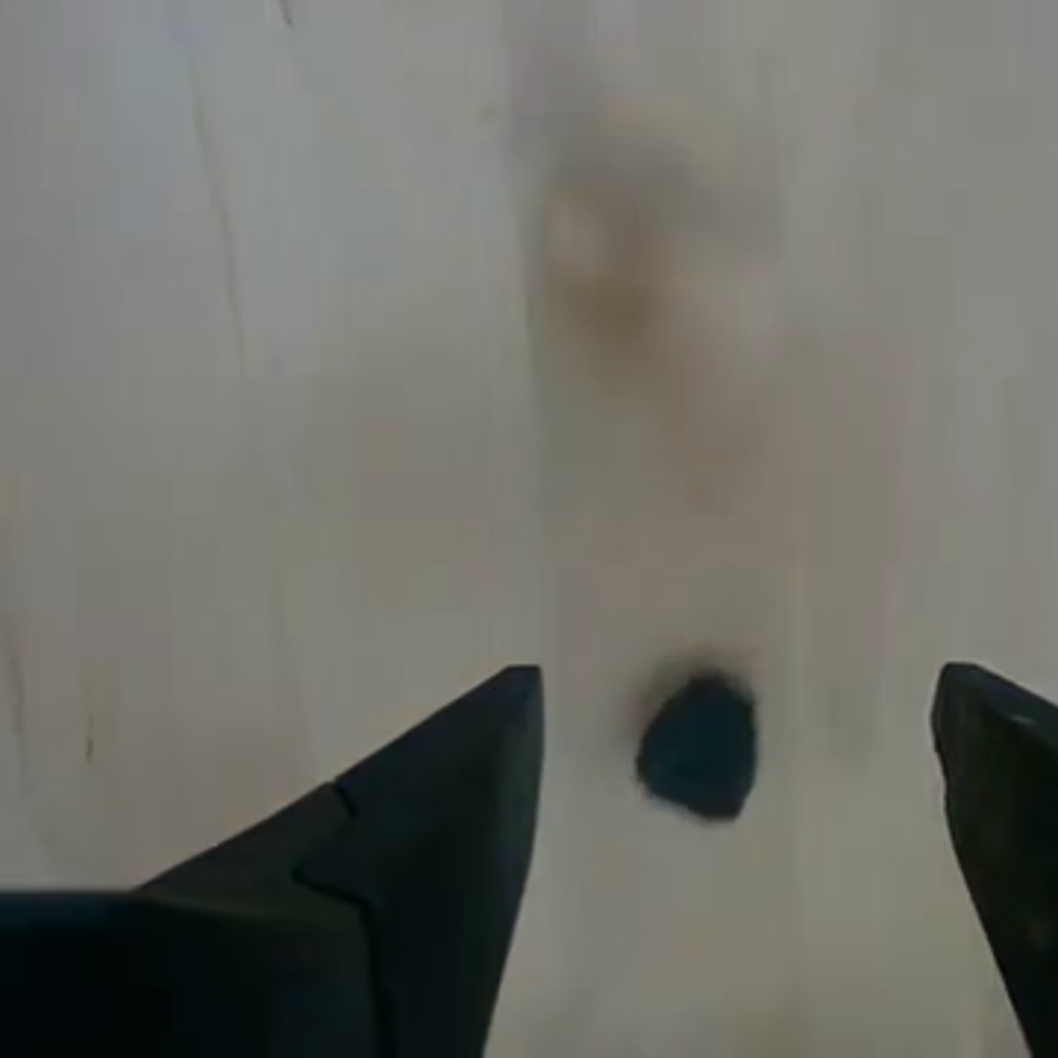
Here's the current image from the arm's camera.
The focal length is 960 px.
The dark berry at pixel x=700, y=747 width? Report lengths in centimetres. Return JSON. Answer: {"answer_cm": 2.3}
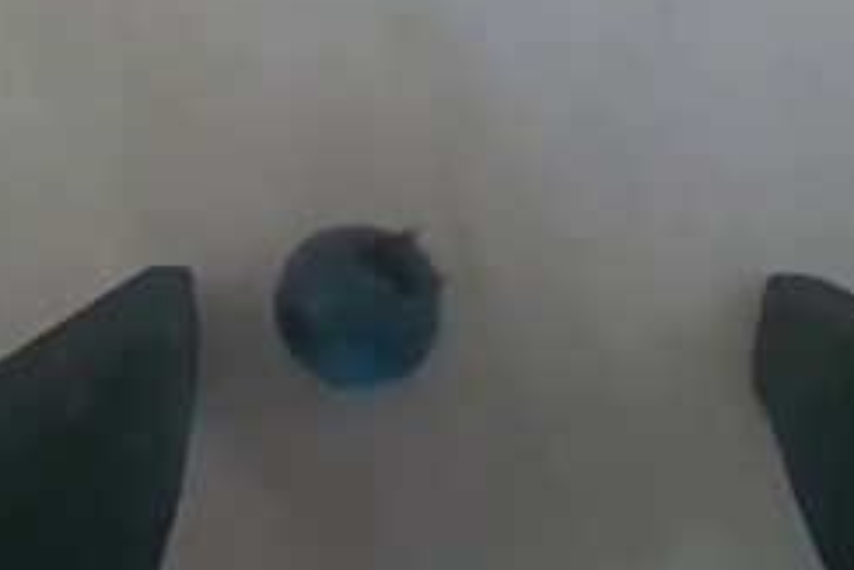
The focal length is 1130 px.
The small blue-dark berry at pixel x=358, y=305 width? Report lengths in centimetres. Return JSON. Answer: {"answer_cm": 1.5}
